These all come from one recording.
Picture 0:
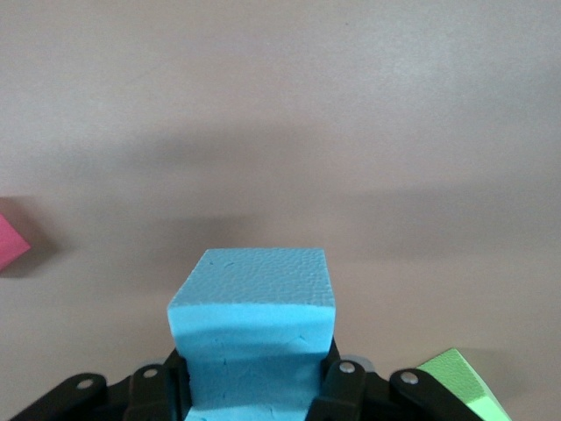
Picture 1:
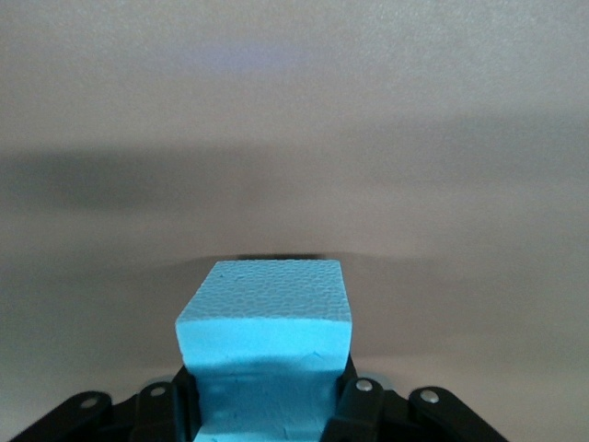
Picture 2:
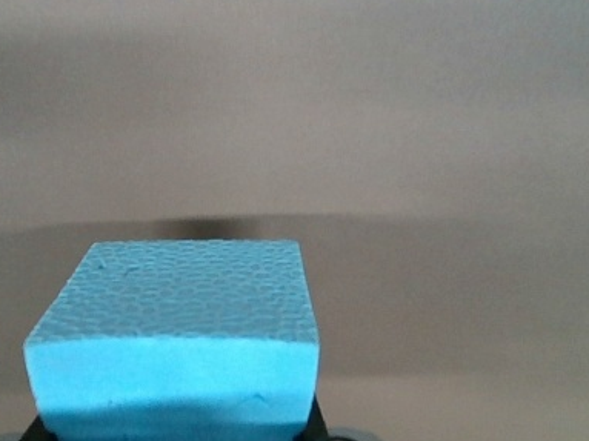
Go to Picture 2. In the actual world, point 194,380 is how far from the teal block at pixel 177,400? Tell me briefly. About 0.6cm apart.
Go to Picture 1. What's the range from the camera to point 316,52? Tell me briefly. Close to 15.3cm.
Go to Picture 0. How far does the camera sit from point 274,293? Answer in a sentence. That's 12.0cm.
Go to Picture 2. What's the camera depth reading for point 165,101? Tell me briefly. Roughly 18.2cm.
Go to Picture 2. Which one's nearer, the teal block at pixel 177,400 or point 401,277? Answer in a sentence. Pretty sure it's the teal block at pixel 177,400.
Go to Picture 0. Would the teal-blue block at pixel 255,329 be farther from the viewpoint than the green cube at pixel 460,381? No
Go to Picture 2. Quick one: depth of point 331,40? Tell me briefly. About 17.9cm from the camera.
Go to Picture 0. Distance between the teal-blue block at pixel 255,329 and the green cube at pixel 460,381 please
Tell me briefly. Somewhere around 27.9cm.
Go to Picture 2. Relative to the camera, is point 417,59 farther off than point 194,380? Yes
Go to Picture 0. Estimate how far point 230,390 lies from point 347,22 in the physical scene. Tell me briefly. Roughly 25.5cm.
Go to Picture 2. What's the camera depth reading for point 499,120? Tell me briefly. Roughly 19.6cm from the viewpoint.
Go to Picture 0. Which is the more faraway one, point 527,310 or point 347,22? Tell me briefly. point 527,310
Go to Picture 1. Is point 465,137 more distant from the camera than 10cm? Yes
